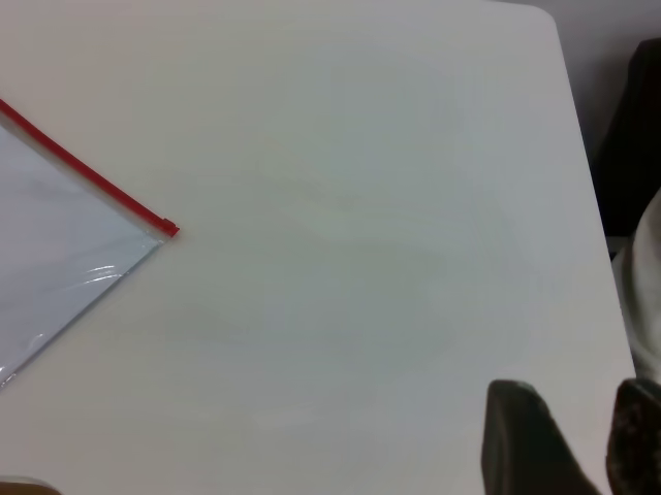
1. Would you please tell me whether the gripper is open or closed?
The gripper is open.
2. Does the camera see the spot at pixel (349,243) at a greater distance than the spot at pixel (161,42)? Answer in JSON.
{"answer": false}
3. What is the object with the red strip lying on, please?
A white tabletop
4. Compared with the spot at pixel (245,111), is the bag at pixel (52,249) closer to the camera? Answer in JSON.
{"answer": true}
5. Of the spot at pixel (247,337) and the spot at pixel (136,141), which one is farther from the camera? Answer in JSON.
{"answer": "spot at pixel (136,141)"}
6. depth of the slider at pixel (165,227)
Measure in inches. Roughly is fine. Answer in JSON.
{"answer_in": 22}
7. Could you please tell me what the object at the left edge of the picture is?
A clear plastic zipper bag
